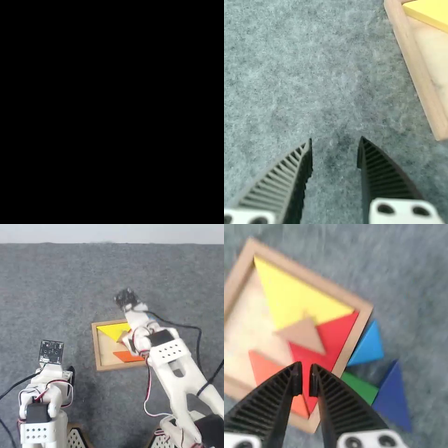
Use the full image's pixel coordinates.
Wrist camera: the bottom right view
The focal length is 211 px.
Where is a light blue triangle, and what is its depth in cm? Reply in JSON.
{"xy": [367, 346], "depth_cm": 18.8}
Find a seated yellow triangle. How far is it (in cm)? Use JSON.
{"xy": [290, 298], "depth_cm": 18.5}
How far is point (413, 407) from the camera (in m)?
0.200
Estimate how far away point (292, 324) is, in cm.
18.3
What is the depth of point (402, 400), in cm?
19.2
